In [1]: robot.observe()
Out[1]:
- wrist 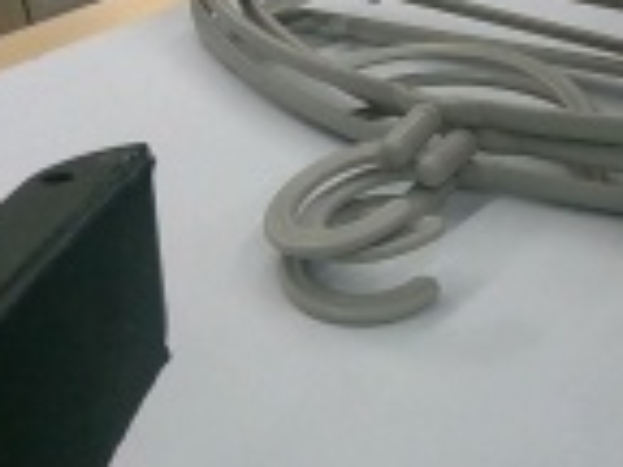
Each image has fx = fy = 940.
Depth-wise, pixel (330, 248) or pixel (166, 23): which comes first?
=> pixel (330, 248)
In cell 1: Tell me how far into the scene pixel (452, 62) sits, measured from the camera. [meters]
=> approximately 0.451 m
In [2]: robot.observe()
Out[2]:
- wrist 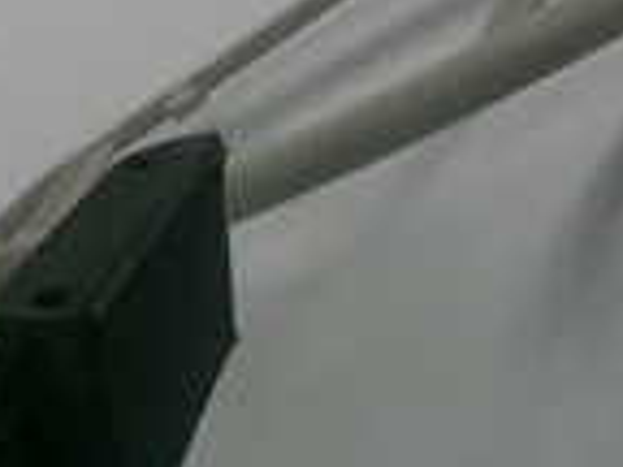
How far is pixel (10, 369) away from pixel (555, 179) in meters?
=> approximately 0.155 m
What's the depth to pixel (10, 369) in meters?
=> approximately 0.075 m
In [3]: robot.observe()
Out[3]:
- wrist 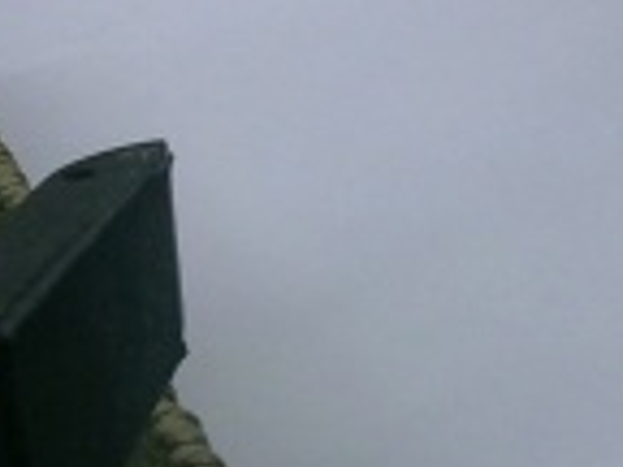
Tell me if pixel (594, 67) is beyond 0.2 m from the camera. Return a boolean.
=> true
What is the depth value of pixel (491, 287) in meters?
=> approximately 0.316 m
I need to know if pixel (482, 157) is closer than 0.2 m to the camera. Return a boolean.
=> false
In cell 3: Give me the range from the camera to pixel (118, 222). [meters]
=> approximately 0.087 m
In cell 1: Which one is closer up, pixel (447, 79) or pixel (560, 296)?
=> pixel (560, 296)
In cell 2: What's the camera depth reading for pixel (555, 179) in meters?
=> approximately 0.208 m
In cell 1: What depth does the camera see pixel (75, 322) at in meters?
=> approximately 0.085 m
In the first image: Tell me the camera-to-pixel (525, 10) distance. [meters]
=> approximately 0.500 m
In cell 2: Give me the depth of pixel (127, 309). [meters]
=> approximately 0.079 m
